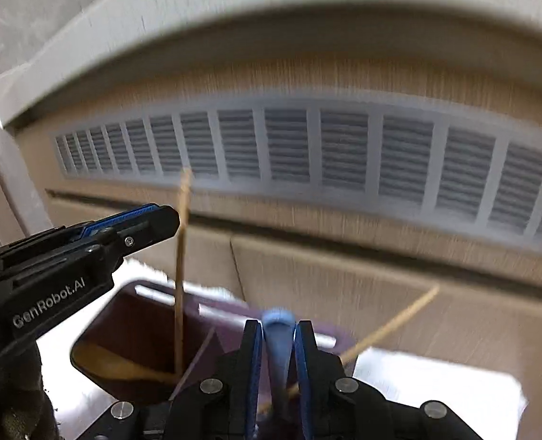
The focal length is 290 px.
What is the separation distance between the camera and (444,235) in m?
0.178

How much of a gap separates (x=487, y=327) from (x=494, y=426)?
0.093 metres

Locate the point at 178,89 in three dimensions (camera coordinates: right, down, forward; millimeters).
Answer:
(-73, -105, 210)

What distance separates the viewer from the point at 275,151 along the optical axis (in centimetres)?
20.6

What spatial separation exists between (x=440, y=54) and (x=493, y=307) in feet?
0.638

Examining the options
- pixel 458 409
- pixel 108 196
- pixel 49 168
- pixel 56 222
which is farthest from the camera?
pixel 56 222

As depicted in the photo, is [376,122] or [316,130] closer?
[376,122]

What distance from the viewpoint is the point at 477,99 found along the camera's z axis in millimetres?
124

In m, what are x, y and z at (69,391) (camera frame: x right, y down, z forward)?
(-0.229, 0.182, 0.228)

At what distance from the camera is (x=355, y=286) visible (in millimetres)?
242

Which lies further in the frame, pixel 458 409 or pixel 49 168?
pixel 49 168

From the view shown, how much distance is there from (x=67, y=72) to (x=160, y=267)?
0.271 metres

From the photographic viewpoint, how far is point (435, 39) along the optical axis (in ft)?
0.390

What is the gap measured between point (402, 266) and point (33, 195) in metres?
0.663

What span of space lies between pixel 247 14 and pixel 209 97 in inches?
2.76

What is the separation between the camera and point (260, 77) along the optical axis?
0.179 m

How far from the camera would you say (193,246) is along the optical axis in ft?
1.044

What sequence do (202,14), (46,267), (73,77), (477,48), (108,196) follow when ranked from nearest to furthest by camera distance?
(46,267)
(477,48)
(202,14)
(73,77)
(108,196)

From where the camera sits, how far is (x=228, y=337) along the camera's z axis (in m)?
0.183

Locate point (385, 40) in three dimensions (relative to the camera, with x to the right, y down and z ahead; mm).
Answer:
(62, -103, 133)

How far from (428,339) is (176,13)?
0.332 meters

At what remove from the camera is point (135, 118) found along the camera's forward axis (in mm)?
246

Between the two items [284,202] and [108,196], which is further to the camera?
[108,196]
